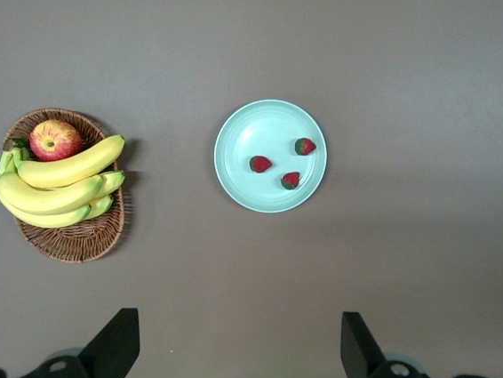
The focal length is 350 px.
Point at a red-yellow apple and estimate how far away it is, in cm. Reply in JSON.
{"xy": [55, 140], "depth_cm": 55.6}
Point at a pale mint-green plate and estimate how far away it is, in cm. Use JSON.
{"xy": [264, 128], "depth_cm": 61.9}
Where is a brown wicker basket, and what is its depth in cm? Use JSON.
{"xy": [86, 241], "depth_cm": 65.3}
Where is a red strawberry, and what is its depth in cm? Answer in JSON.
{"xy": [260, 164], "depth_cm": 60.5}
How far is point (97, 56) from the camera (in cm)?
59.7
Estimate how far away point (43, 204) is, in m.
0.544
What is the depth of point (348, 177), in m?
0.641
